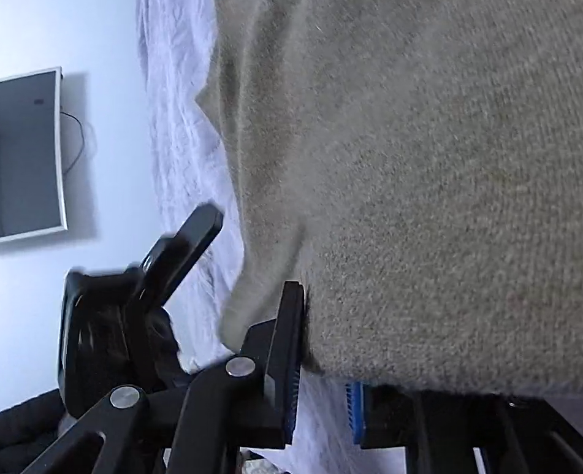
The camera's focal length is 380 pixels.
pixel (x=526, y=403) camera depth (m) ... 0.068
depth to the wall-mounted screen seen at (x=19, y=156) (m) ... 1.224
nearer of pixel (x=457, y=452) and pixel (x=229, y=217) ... pixel (x=457, y=452)
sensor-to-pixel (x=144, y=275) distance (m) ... 0.177
